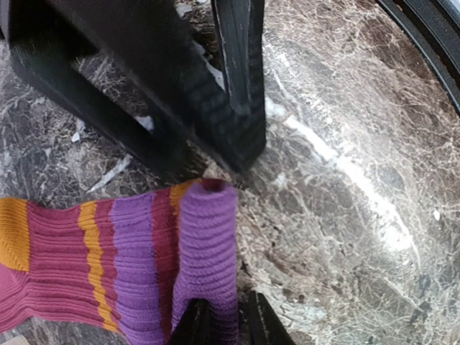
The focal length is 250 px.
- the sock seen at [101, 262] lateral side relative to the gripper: Left.
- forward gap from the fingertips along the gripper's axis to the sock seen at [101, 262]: 1 cm.
